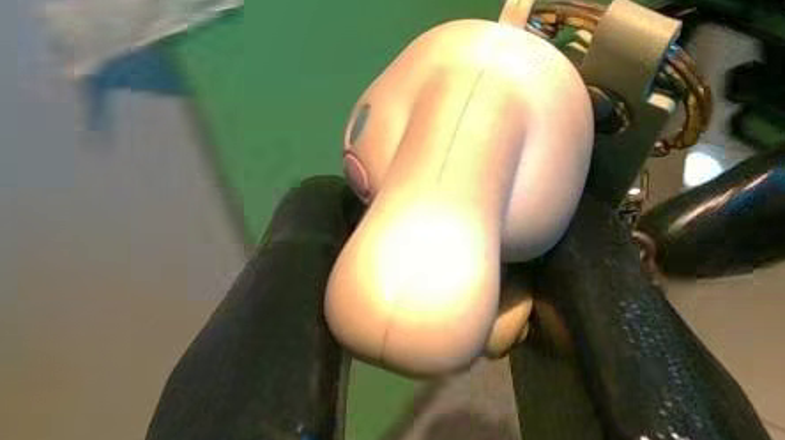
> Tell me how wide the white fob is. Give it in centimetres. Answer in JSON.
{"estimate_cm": 2.6}
